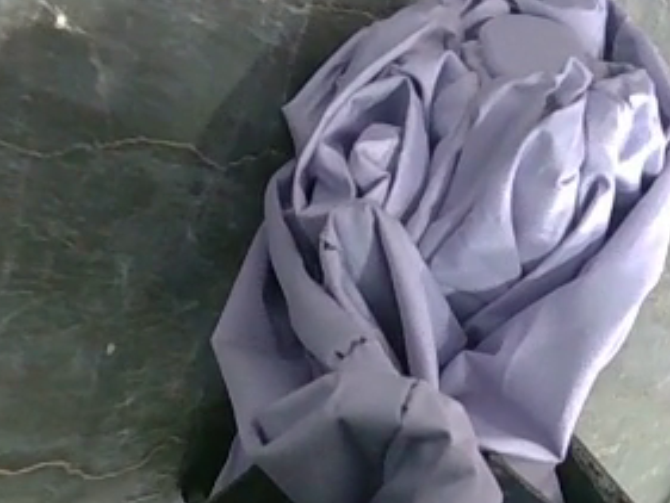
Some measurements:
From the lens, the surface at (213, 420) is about 16.4 cm away.
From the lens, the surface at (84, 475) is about 14.5 cm away.
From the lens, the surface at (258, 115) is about 13.8 cm away.
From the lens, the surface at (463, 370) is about 11.8 cm away.
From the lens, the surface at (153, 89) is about 12.1 cm away.
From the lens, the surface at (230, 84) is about 13.1 cm away.
